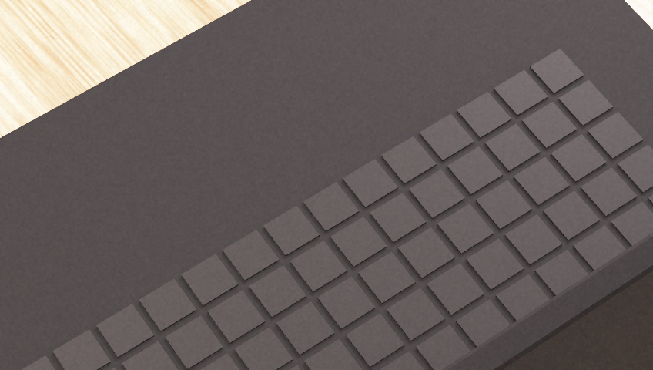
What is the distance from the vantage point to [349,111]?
67.1cm

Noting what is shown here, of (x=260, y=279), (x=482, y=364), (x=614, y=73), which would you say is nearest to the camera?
(x=482, y=364)

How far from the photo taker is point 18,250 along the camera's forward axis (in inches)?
25.17

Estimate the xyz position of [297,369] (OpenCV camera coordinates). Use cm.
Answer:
(-1.1, 6.9, 61.3)

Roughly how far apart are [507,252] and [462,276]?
2.1 cm

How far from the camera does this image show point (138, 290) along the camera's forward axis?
0.631 m

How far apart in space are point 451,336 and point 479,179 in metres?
0.070

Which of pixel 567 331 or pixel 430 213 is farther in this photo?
pixel 430 213

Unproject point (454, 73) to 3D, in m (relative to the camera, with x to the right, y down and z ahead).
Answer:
(0.053, -0.046, 0.680)

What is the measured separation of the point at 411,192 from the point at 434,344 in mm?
66

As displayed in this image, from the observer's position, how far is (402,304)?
62.6 cm

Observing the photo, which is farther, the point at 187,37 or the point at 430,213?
the point at 187,37

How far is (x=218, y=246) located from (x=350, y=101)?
0.280 ft

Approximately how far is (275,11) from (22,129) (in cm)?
11.8

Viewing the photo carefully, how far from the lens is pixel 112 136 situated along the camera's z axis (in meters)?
0.665

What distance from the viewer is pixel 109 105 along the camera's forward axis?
0.673 m

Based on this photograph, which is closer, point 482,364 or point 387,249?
point 482,364

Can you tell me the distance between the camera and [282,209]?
0.648 metres

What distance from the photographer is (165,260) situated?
637 millimetres

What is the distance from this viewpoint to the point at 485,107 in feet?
2.201

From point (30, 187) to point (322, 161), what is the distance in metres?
0.117

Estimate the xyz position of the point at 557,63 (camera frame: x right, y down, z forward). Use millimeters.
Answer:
(96, -51, 682)

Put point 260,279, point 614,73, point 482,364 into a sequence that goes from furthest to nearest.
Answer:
1. point 614,73
2. point 260,279
3. point 482,364
